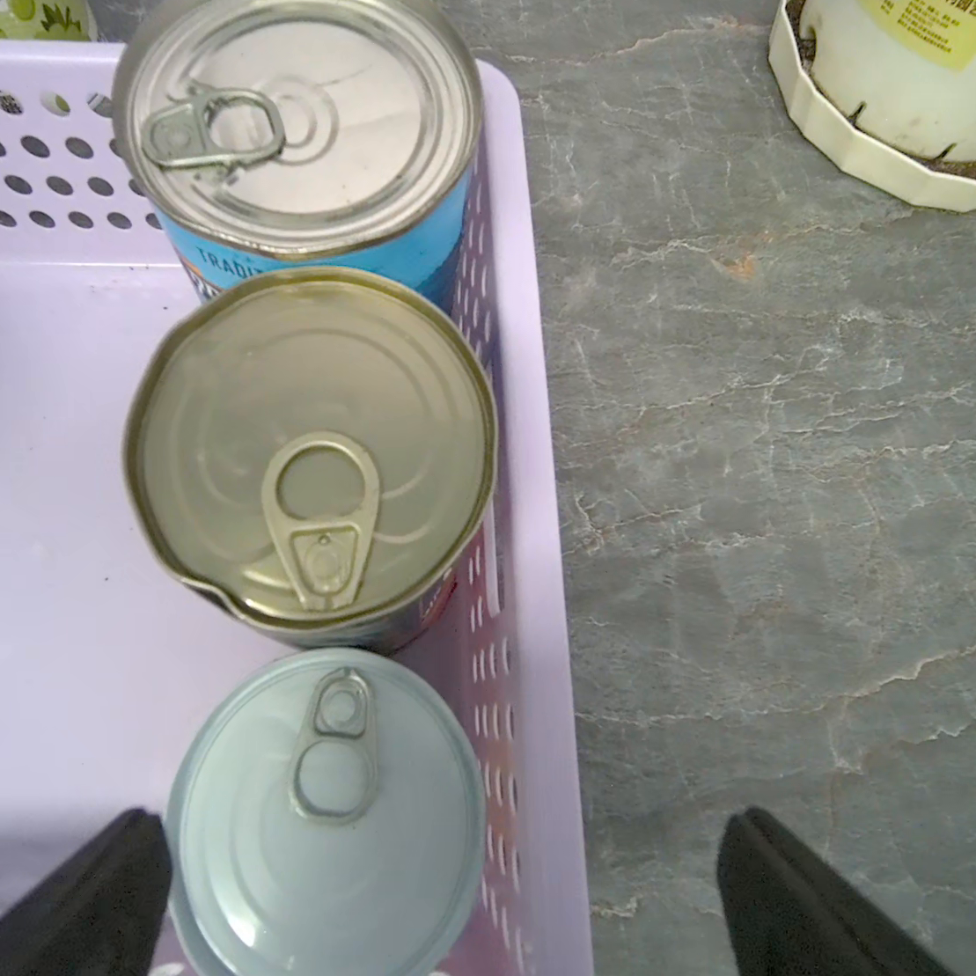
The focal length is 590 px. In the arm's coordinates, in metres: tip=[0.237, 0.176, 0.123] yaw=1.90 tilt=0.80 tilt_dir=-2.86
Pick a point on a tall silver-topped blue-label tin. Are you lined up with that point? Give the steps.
Tall silver-topped blue-label tin: pixel (302, 126)
Where the gripper would land, going straight down: (430, 813)
Error right in the image ≈ -0.034 m
Error up in the image ≈ 0.143 m
Image right, in the arm's axes = (cos(yaw), sin(yaw)) = (cos(1.90), sin(1.90)) = (-0.323, 0.946)
Image up, in the arm's axes = (-sin(yaw), cos(yaw)) = (-0.946, -0.323)
Move = error right * image right + error up * image up = -0.034 * (-0.323, 0.946) + 0.143 * (-0.946, -0.323) = (-0.124, -0.078) m
Target = tip + move = (0.237, 0.176) + (-0.124, -0.078) = (0.113, 0.098) m
Distance to move = sqrt((-0.124)^2 + (-0.078)^2) = 0.146 m
Lined up (within 0.02 m)? 0.146 >= 0.02, so no
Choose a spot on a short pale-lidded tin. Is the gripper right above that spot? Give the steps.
Short pale-lidded tin: pixel (331, 839)
Where the gripper would land, going straight down: (430, 813)
Error right in the image ≈ -0.023 m
Error up in the image ≈ -0.005 m
Image right, in the arm's axes = (cos(yaw), sin(yaw)) = (cos(1.90), sin(1.90)) = (-0.323, 0.946)
Image up, in the arm's axes = (-sin(yaw), cos(yaw)) = (-0.946, -0.323)
Move = error right * image right + error up * image up = -0.023 * (-0.323, 0.946) + (-0.005) * (-0.946, -0.323) = (0.012, -0.020) m
Target = tip + move = (0.237, 0.176) + (0.012, -0.020) = (0.249, 0.156) m
Distance to move = sqrt(0.012^2 + (-0.020)^2) = 0.023 m
Lined up (within 0.02 m)? 0.023 >= 0.02, so no
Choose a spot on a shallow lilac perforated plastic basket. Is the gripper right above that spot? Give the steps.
Shallow lilac perforated plastic basket: pixel (1, 730)
Where the gripper would land, going straight down: (430, 813)
Error right in the image ≈ -0.139 m
Error up in the image ≈ 0.016 m
Image right, in the arm's axes = (cos(yaw), sin(yaw)) = (cos(1.90), sin(1.90)) = (-0.323, 0.946)
Image up, in the arm's axes = (-sin(yaw), cos(yaw)) = (-0.946, -0.323)
Move = error right * image right + error up * image up = -0.139 * (-0.323, 0.946) + 0.016 * (-0.946, -0.323) = (0.030, -0.137) m
Target = tip + move = (0.237, 0.176) + (0.030, -0.137) = (0.267, 0.039) m
Distance to move = sqrt(0.030^2 + (-0.137)^2) = 0.140 m
Lined up (within 0.02 m)? 0.140 >= 0.02, so no
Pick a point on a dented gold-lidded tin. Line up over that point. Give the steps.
Dented gold-lidded tin: pixel (312, 453)
Where the gripper would land, going straight down: (430, 813)
Error right in the image ≈ -0.026 m
Error up in the image ≈ 0.066 m
Image right, in the arm's axes = (cos(yaw), sin(yaw)) = (cos(1.90), sin(1.90)) = (-0.323, 0.946)
Image up, in the arm's axes = (-sin(yaw), cos(yaw)) = (-0.946, -0.323)
Move = error right * image right + error up * image up = -0.026 * (-0.323, 0.946) + 0.066 * (-0.946, -0.323) = (-0.054, -0.046) m
Target = tip + move = (0.237, 0.176) + (-0.054, -0.046) = (0.183, 0.130) m
Distance to move = sqrt((-0.054)^2 + (-0.046)^2) = 0.071 m
Lined up to begin with (within 0.02 m)? 0.071 >= 0.02, so no
